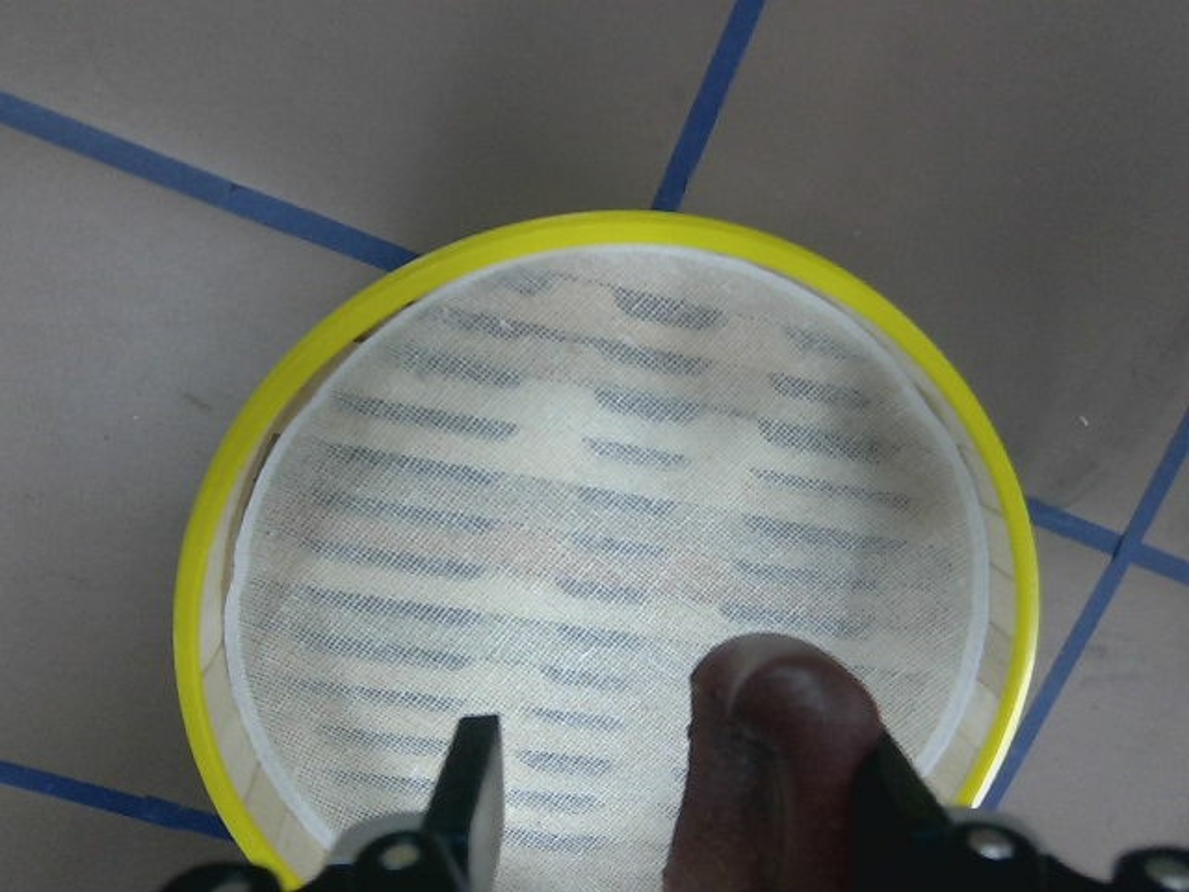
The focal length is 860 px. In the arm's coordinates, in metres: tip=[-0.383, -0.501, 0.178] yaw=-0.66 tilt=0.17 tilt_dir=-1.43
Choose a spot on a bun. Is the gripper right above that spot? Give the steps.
Bun: pixel (773, 744)
Where the gripper would land: (603, 577)
Error right in the image ≈ 0.017 m
Error up in the image ≈ 0.008 m (measured in the arm's xy plane; from this camera angle, the point appears below the landing spot)
Image right, in the arm's axes = (cos(yaw), sin(yaw)) = (cos(-0.66), sin(-0.66)) = (0.790, -0.613)
Image up, in the arm's axes = (-sin(yaw), cos(yaw)) = (0.613, 0.790)
Move = error right × image right + error up × image up = 0.017 × (0.790, -0.613) + 0.008 × (0.613, 0.790) = (0.018, -0.004) m
New position = tip + move = (-0.383, -0.501) + (0.018, -0.004) = (-0.365, -0.505) m
Distance to move = √(0.018² + (-0.004)²) = 0.018 m
Lined up (within 0.02 m)? 0.018 < 0.02, so yes
